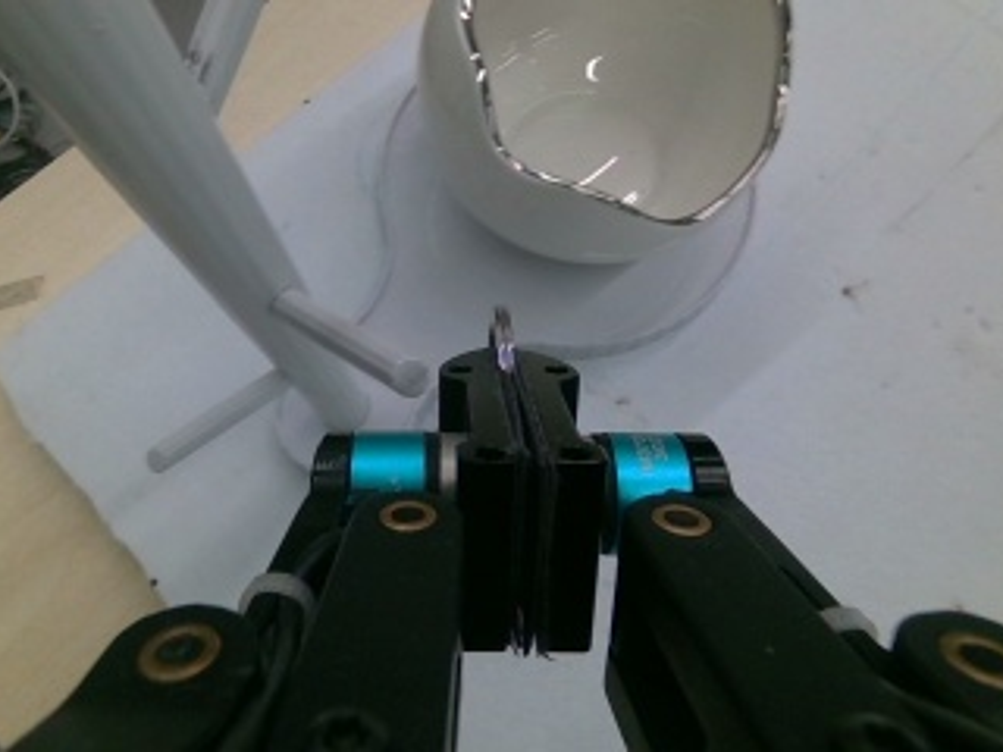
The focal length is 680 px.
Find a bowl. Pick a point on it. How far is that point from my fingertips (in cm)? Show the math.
Where the fingertips would meet: at (493, 421), depth ≈ 11.4 cm
Bowl: at (603, 101), depth ≈ 29.7 cm
Ahead = object depth - fingertip depth = 29.7 - 11.4 = 18.3 cm
Right of the fingertips ≈ 6.4 cm
Down from the fingertips ≈ -12.8 cm
Total distance = √(ahead² + right² + down²) = √(18.3² + 6.4² + (-12.8)²) = 23.2 cm
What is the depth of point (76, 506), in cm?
29.3
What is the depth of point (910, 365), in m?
0.287
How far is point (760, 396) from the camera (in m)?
0.284
